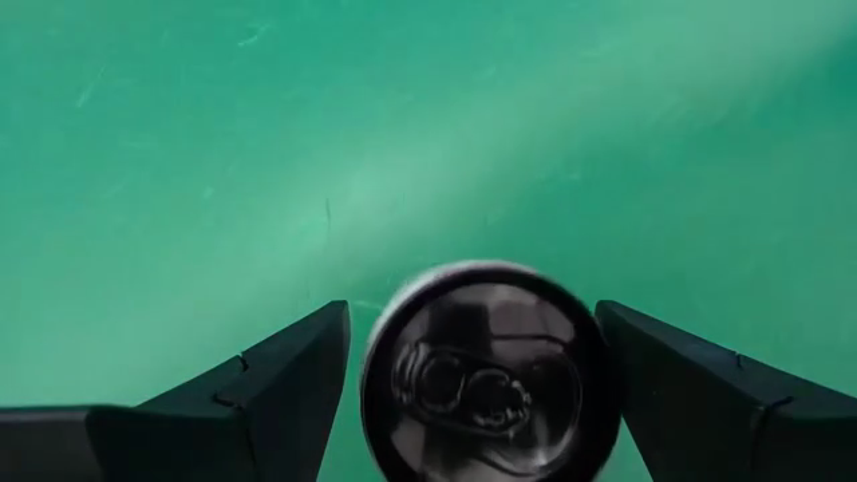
Is the canned beverage less than 0.5 inches away from the gripper tips or not? Answer yes or no.

No.

